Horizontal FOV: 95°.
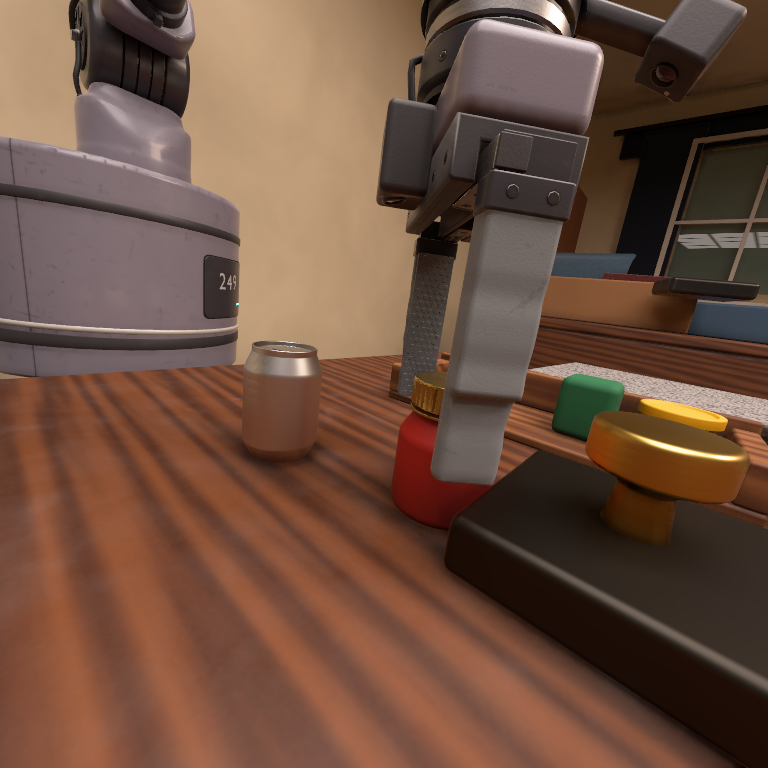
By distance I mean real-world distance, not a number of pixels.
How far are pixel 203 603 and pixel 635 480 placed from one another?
178 mm

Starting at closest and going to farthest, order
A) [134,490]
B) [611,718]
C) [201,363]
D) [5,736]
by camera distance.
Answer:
1. [5,736]
2. [611,718]
3. [134,490]
4. [201,363]

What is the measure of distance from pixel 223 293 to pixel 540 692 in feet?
1.883

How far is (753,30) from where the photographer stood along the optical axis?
6.671 ft

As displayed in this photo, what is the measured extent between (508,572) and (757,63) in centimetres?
384.3

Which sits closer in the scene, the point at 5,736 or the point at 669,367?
the point at 5,736

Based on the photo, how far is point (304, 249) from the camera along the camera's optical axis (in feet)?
4.661

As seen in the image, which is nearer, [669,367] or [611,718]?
[611,718]

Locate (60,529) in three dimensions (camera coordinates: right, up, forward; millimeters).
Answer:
(-149, -67, 161)

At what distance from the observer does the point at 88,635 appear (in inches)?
4.61

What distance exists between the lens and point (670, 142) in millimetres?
2691

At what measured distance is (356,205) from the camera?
1.565m

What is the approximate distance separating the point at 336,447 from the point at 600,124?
4048mm

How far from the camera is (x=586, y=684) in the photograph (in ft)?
0.400

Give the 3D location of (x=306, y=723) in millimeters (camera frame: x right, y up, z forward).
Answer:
(-22, -98, 101)

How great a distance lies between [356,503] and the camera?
0.210 m

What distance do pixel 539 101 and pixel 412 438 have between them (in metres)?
0.150

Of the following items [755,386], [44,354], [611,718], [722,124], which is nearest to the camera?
[611,718]

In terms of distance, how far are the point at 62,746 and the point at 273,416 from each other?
15.9 cm

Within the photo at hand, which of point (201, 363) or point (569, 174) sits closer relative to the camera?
point (569, 174)

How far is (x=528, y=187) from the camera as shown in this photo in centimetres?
10.5

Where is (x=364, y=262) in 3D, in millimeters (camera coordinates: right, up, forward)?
(-94, 586, 1686)

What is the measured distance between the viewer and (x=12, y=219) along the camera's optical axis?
0.380 meters
